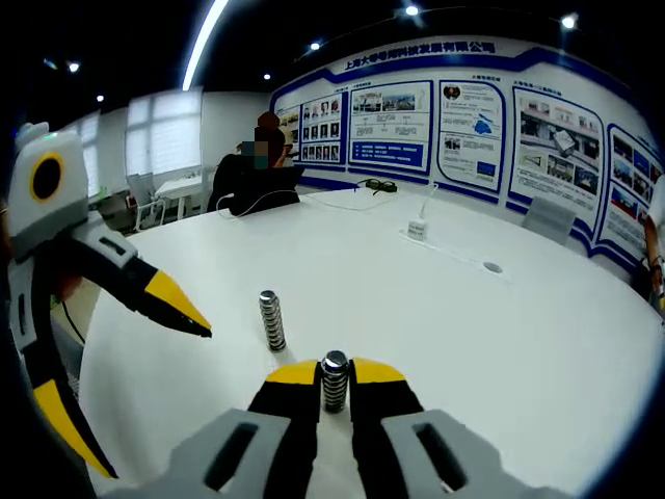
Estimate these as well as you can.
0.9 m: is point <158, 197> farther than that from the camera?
Yes

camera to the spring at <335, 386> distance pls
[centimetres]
The spring at <335, 386> sits about 10.9 cm away.

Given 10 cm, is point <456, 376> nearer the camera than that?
No

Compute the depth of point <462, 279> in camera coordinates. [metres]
Point <462, 279> sits about 0.293 m away.

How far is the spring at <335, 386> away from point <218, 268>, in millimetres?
Approximately 265 mm.

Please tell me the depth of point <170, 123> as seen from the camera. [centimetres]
It's 268.4 cm away.

